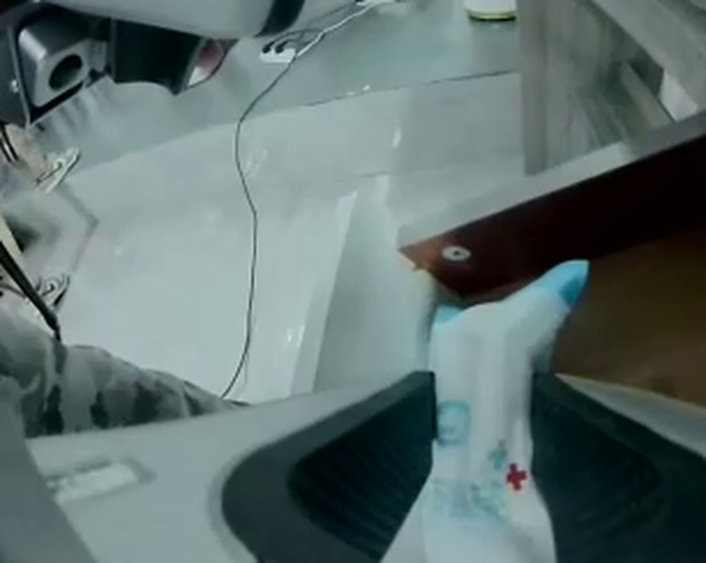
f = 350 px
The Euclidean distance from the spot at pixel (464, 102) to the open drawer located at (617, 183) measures 88 cm.
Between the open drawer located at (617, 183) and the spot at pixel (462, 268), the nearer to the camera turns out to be the open drawer located at (617, 183).
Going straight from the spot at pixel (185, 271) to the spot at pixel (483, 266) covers 138 cm.
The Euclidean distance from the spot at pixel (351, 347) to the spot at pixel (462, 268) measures 6 cm.
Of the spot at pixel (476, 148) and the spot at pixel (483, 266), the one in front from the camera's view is the spot at pixel (483, 266).
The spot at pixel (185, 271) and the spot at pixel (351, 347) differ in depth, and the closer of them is the spot at pixel (351, 347).
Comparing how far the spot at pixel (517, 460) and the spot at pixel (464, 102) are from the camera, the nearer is the spot at pixel (517, 460).
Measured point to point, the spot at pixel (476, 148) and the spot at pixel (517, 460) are 102 cm apart.
